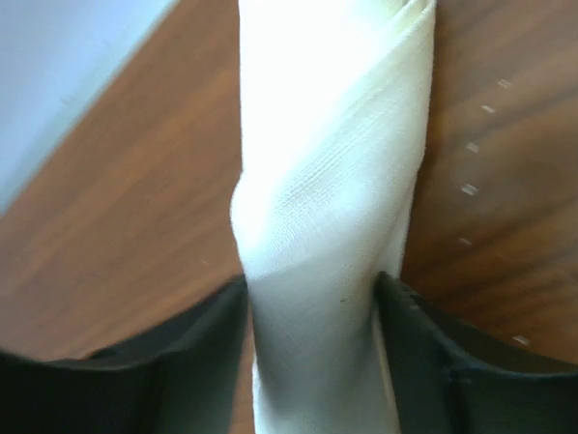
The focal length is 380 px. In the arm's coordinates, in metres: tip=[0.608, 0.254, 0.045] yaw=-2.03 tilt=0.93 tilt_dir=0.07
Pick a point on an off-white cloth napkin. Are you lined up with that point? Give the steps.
Off-white cloth napkin: at (335, 72)
Spot straight below the gripper: (313, 283)
Gap right in the image ≈ 0.013 m
Gap up in the image ≈ 0.076 m
Image right, in the arm's axes = (cos(yaw), sin(yaw)) = (cos(-2.03), sin(-2.03)) = (-0.443, -0.896)
Image up, in the arm's axes = (-sin(yaw), cos(yaw)) = (0.896, -0.443)
Move = gap right × image right + gap up × image up = 0.013 × (-0.443, -0.896) + 0.076 × (0.896, -0.443) = (0.062, -0.045) m
New position = tip + move = (0.608, 0.254) + (0.062, -0.045) = (0.670, 0.209) m
Distance to move = √(0.062² + (-0.045)²) = 0.077 m
Lined up (within 0.02 m)? 0.077 ≥ 0.02, so no
